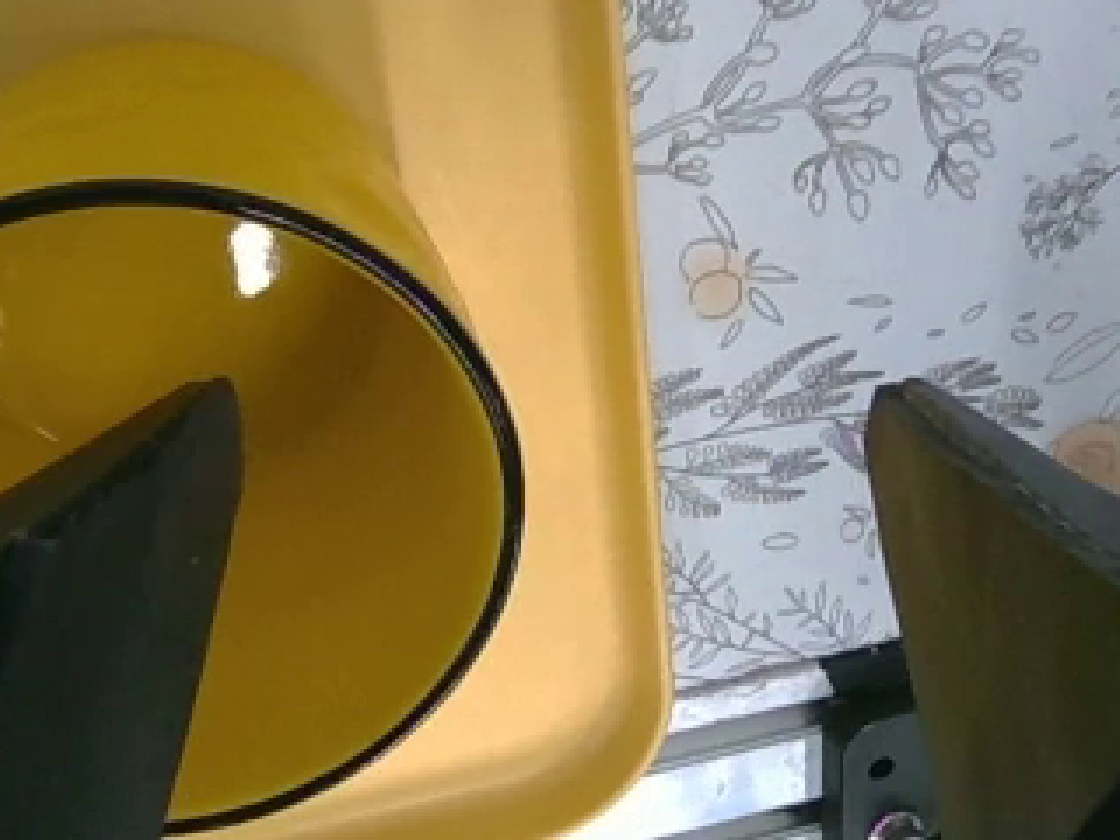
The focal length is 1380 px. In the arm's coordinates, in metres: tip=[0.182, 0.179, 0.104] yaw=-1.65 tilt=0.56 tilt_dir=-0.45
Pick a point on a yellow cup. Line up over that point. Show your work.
Yellow cup: at (96, 309)
Where the gripper would land: (437, 163)
Error right in the picture ~ -0.059 m
Error up in the picture ~ -0.022 m
Picture right, in the arm's axes = (cos(yaw), sin(yaw)) = (cos(-1.65), sin(-1.65)) = (-0.079, -0.997)
Picture up, in the arm's axes = (-sin(yaw), cos(yaw)) = (0.997, -0.079)
Move = error right * picture right + error up * picture up = -0.059 * (-0.079, -0.997) + (-0.022) * (0.997, -0.079) = (-0.017, 0.061) m
New position = tip + move = (0.182, 0.179) + (-0.017, 0.061) = (0.165, 0.240) m
Distance to move = sqrt((-0.017)**2 + 0.061**2) = 0.063 m
Lined up before moving (within 0.02 m)? 0.063 >= 0.02, so no
